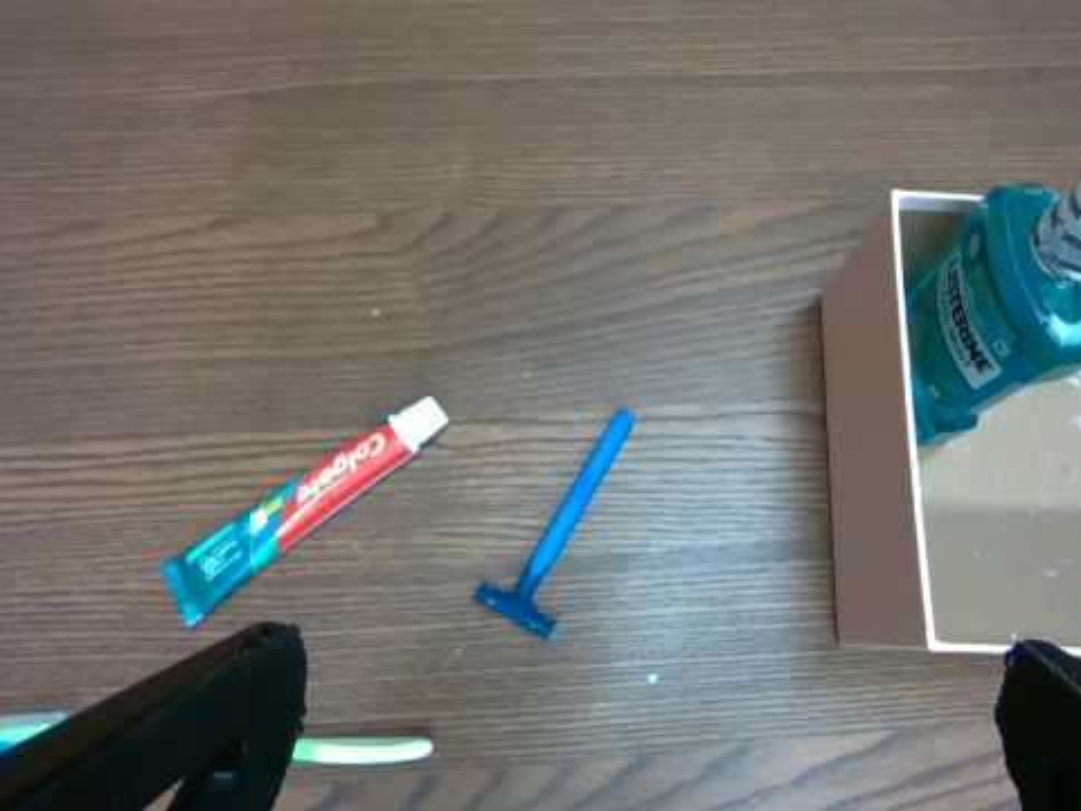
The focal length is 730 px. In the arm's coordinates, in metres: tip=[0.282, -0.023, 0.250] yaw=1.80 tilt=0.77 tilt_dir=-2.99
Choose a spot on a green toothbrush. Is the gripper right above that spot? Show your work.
Green toothbrush: pixel (359, 751)
Spot straight below the gripper: (599, 651)
Error right in the picture: about -0.103 m
Error up in the picture: about -0.044 m
Picture right, in the arm's axes = (cos(yaw), sin(yaw)) = (cos(1.80), sin(1.80)) = (-0.227, 0.974)
Picture up, in the arm's axes = (-sin(yaw), cos(yaw)) = (-0.974, -0.227)
Move = error right * picture right + error up * picture up = -0.103 * (-0.227, 0.974) + (-0.044) * (-0.974, -0.227) = (0.066, -0.090) m
New position = tip + move = (0.282, -0.023) + (0.066, -0.090) = (0.348, -0.113) m
Distance to move = sqrt(0.066^2 + (-0.090)^2) = 0.112 m
Lined up (within 0.02 m)? 0.112 >= 0.02, so no
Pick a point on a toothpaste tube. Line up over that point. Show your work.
Toothpaste tube: pixel (305, 512)
Spot straight below the gripper: (599, 651)
Error right in the picture: about -0.138 m
Error up in the picture: about 0.059 m
Picture right, in the arm's axes = (cos(yaw), sin(yaw)) = (cos(1.80), sin(1.80)) = (-0.227, 0.974)
Picture up, in the arm's axes = (-sin(yaw), cos(yaw)) = (-0.974, -0.227)
Move = error right * picture right + error up * picture up = -0.138 * (-0.227, 0.974) + 0.059 * (-0.974, -0.227) = (-0.026, -0.148) m
New position = tip + move = (0.282, -0.023) + (-0.026, -0.148) = (0.256, -0.171) m
Distance to move = sqrt((-0.026)^2 + (-0.148)^2) = 0.150 m
Lined up before moving (within 0.02 m)? 0.150 >= 0.02, so no
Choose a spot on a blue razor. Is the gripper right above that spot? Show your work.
Blue razor: pixel (561, 530)
Spot straight below the gripper: (599, 651)
Error right in the picture: about -0.020 m
Error up in the picture: about 0.054 m
Picture right, in the arm's axes = (cos(yaw), sin(yaw)) = (cos(1.80), sin(1.80)) = (-0.227, 0.974)
Picture up, in the arm's axes = (-sin(yaw), cos(yaw)) = (-0.974, -0.227)
Move = error right * picture right + error up * picture up = -0.020 * (-0.227, 0.974) + 0.054 * (-0.974, -0.227) = (-0.048, -0.032) m
New position = tip + move = (0.282, -0.023) + (-0.048, -0.032) = (0.234, -0.055) m
Distance to move = sqrt((-0.048)^2 + (-0.032)^2) = 0.058 m
Lined up (within 0.02 m)? 0.058 >= 0.02, so no
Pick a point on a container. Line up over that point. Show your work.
Container: pixel (872, 483)
Spot straight below the gripper: (599, 651)
Error right in the picture: about 0.113 m
Error up in the picture: about 0.069 m
Picture right, in the arm's axes = (cos(yaw), sin(yaw)) = (cos(1.80), sin(1.80)) = (-0.227, 0.974)
Picture up, in the arm's axes = (-sin(yaw), cos(yaw)) = (-0.974, -0.227)
Move = error right * picture right + error up * picture up = 0.113 * (-0.227, 0.974) + 0.069 * (-0.974, -0.227) = (-0.093, 0.094) m
New position = tip + move = (0.282, -0.023) + (-0.093, 0.094) = (0.189, 0.071) m
Distance to move = sqrt((-0.093)^2 + 0.094^2) = 0.132 m
Lined up before moving (within 0.02 m)? 0.132 >= 0.02, so no
